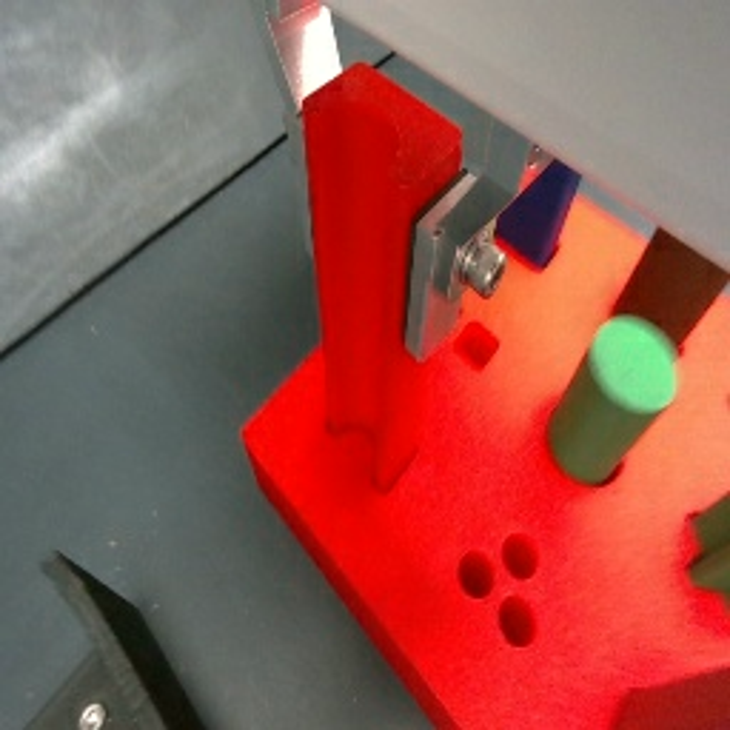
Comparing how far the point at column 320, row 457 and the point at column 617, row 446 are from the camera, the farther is the point at column 320, row 457.
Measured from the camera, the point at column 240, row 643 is 0.220 meters away.
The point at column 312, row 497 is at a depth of 0.199 meters.
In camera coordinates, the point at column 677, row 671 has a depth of 0.169 meters.
